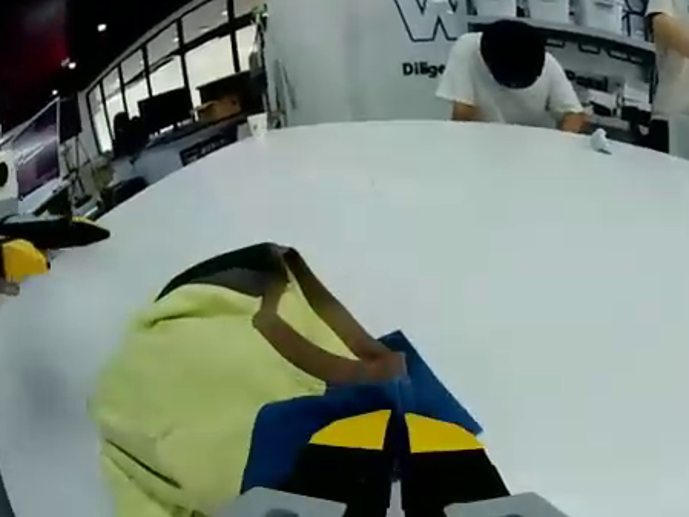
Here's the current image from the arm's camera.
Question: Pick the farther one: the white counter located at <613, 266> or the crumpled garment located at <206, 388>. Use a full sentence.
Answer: Comparing how far the white counter located at <613, 266> and the crumpled garment located at <206, 388> are from the camera, the farther is the white counter.

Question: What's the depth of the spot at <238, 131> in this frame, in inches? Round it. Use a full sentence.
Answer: Seen from the camera, the spot at <238, 131> lies at a depth of 95in.

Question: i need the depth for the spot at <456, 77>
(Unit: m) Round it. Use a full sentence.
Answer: The depth of the spot at <456, 77> is 0.99m.

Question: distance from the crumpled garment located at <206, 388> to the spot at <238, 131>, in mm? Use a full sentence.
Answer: A straight line from the crumpled garment located at <206, 388> to the spot at <238, 131> would be 2632mm long.

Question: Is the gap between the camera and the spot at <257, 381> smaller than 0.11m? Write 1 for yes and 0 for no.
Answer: 0

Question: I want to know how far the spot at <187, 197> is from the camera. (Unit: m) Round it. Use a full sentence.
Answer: The camera is separated from the spot at <187, 197> by 0.63m.

